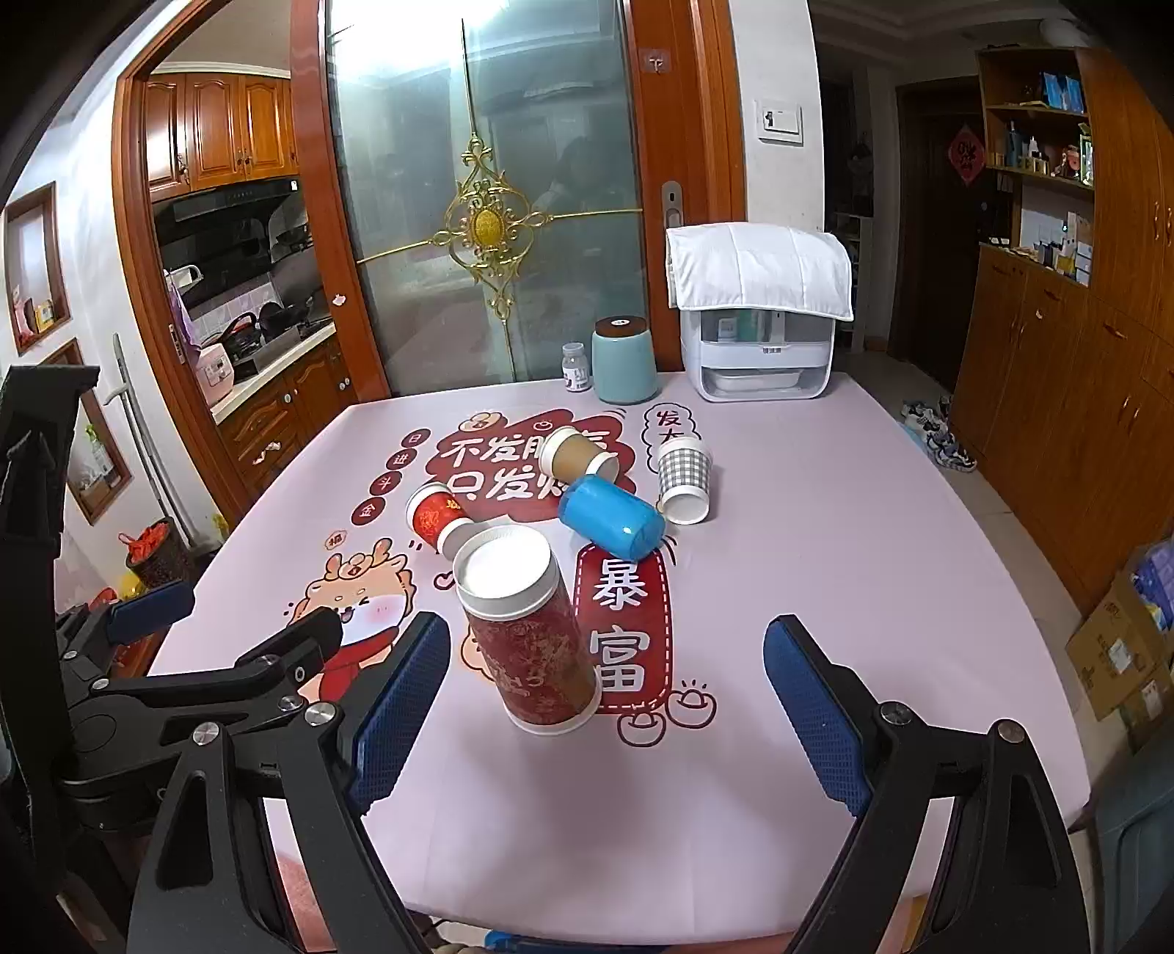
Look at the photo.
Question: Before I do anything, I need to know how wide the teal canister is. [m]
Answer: Something like 0.108 metres.

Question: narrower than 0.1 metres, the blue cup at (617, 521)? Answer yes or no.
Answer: Yes

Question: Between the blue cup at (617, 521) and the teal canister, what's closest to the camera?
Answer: The blue cup is nearer.

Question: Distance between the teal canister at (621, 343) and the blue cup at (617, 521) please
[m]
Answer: It comes to 0.373 metres.

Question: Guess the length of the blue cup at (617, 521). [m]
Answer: Best guess, 0.118 metres.

